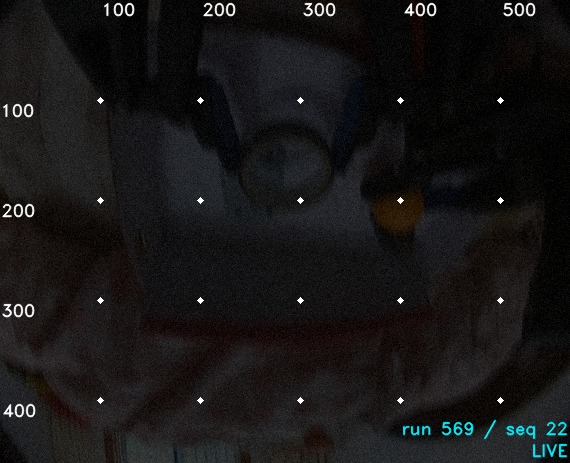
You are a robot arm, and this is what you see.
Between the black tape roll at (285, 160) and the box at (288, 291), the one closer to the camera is the black tape roll.
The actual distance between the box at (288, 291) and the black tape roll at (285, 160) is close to 10 centimetres.
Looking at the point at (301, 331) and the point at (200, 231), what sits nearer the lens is the point at (301, 331).
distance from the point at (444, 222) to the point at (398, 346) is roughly 15 centimetres
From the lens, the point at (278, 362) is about 17 centimetres away.
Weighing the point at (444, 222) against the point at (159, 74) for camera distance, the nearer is the point at (159, 74).
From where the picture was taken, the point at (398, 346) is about 23 centimetres away.
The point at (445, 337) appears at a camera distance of 21 centimetres.
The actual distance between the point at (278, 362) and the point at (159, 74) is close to 20 centimetres.
